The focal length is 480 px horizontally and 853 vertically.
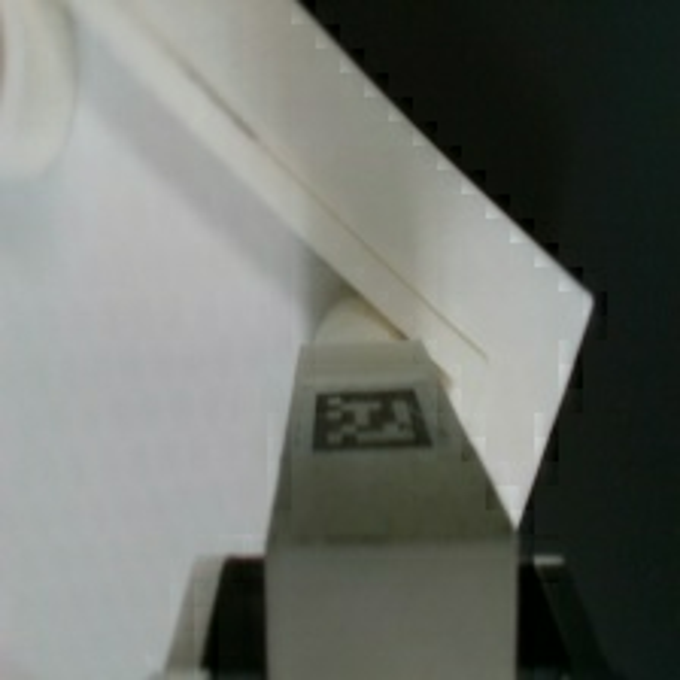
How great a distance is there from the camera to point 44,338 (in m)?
0.151

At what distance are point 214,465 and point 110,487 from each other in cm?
3.4

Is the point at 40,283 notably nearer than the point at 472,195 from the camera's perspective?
No

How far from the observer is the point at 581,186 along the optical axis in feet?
0.488

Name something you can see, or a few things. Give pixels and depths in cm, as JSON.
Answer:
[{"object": "leg", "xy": [356, 323], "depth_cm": 13.7}]

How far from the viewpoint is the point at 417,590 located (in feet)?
0.197

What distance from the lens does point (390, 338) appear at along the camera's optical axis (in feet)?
0.422

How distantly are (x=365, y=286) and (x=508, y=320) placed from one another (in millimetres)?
37

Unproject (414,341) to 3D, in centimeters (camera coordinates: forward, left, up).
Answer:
(12.3, -1.8, -0.1)

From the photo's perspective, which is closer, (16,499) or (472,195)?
(472,195)

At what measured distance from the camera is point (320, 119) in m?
0.118

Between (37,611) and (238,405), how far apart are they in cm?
8.1

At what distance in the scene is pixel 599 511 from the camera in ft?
0.528

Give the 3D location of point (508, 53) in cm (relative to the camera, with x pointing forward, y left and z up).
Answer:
(14.4, -4.9, 4.8)

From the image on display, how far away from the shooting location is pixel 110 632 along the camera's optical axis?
163mm

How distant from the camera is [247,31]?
116 millimetres

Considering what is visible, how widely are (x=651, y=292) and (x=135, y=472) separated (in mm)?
168
